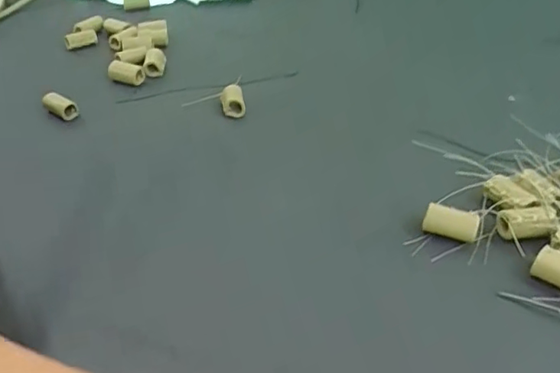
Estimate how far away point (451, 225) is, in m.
0.223
